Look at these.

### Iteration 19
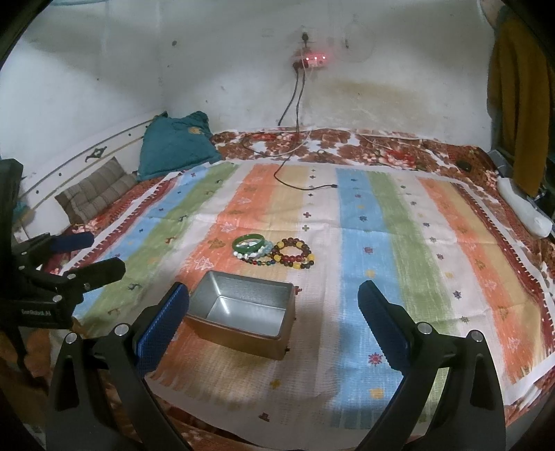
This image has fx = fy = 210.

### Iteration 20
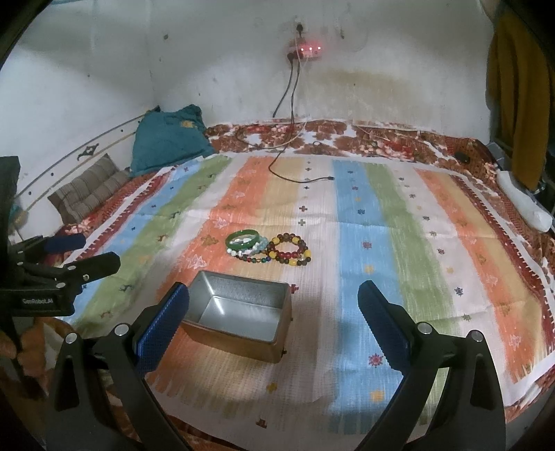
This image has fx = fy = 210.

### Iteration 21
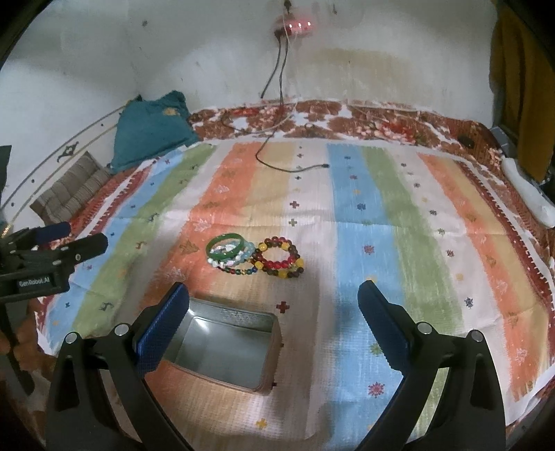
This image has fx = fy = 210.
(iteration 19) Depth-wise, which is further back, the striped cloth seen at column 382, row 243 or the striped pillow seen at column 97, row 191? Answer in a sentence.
Between the striped cloth seen at column 382, row 243 and the striped pillow seen at column 97, row 191, the greater distance from the camera belongs to the striped pillow.

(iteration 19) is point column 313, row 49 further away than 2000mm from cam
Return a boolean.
False

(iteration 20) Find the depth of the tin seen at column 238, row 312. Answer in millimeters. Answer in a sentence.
From the look of it, the tin seen at column 238, row 312 is 309mm from the camera.

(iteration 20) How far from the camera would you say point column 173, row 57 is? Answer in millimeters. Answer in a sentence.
From the look of it, point column 173, row 57 is 868mm from the camera.

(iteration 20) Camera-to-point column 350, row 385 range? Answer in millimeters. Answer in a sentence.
The camera is separated from point column 350, row 385 by 202mm.

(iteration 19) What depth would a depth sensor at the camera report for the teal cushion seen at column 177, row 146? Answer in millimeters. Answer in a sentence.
The teal cushion seen at column 177, row 146 appears at a camera distance of 892mm.

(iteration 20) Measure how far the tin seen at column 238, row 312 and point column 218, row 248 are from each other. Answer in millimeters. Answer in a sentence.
The actual distance between the tin seen at column 238, row 312 and point column 218, row 248 is close to 159mm.

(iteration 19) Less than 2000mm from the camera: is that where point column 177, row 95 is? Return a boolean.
True

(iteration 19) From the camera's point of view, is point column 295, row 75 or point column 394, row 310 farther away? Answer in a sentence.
Of point column 394, row 310 and point column 295, row 75, the more remote from the camera is point column 295, row 75.

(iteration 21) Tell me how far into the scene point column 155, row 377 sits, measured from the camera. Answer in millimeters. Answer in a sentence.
From the look of it, point column 155, row 377 is 204mm from the camera.

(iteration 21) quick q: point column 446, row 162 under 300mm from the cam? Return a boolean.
False

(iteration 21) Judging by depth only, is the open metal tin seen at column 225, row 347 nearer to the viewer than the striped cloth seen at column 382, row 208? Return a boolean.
True

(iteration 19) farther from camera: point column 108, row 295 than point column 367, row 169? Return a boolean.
False

